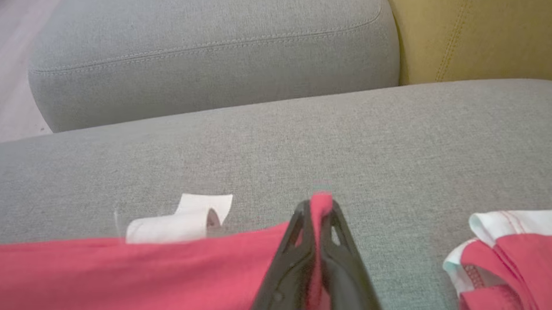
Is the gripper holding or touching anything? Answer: Yes, it is pinching a piece of pinkish-red fabric.
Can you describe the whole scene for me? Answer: A dark gripper is at the bottom of the view, at the edge of a pinkish-red piece of fabric with white tags sticking up from it. Behind it is a grey upholstered surface that looks like a sofa seat, with a grey cushion and a yellow one at the back. More pinkish-red and white fabric lies bunched up on the right.
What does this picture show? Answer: It shows a dark gripper at a pinkish-red piece of fabric over a grey upholstered seat, with grey and yellow cushions behind.
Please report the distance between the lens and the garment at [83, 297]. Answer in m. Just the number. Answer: 0.150
